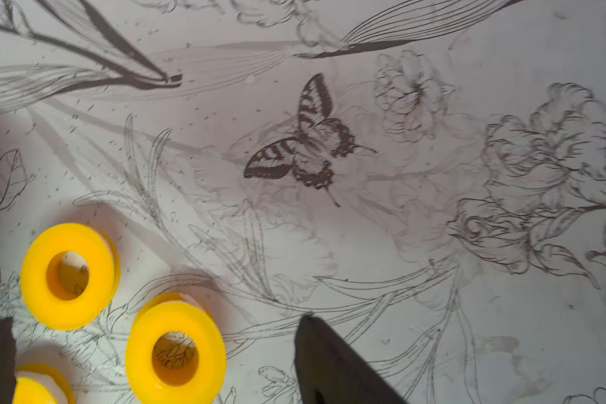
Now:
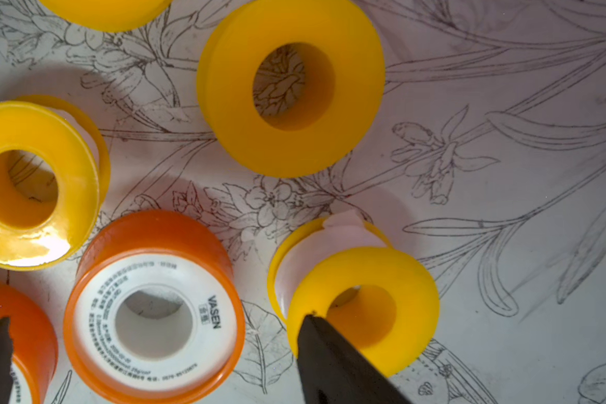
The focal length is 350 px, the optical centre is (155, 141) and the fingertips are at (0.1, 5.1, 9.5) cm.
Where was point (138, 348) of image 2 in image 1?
out of view
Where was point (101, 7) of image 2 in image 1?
[69, 318]
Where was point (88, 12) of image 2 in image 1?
[62, 321]
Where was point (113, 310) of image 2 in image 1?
out of view
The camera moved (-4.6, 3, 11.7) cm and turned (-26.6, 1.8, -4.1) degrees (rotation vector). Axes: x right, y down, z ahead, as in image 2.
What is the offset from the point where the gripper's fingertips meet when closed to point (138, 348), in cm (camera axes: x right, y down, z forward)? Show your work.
In image 1: out of view, so can't triangulate
Depth ≈ 13.6 cm
Right of the camera ≈ -0.7 cm
Down from the camera ≈ 7.5 cm
Offset = (right, down, depth) - fingertips = (-0.7, 7.5, 13.6) - (0.1, 5.1, 9.5) = (-0.8, 2.4, 4.1) cm
If I closed now, would that point be between the fingertips? no
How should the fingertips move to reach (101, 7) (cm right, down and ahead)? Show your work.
In image 1: (69, 318)
Lens distortion: small, but non-square pixels can throw off triangulation
Depth ≈ 11.0 cm
Right of the camera ≈ -1.7 cm
Down from the camera ≈ -3.9 cm
Offset = (right, down, depth) - fingertips = (-1.7, -3.9, 11.0) - (0.1, 5.1, 9.5) = (-1.8, -9.0, 1.5) cm
If I closed now, would that point be between the fingertips? no
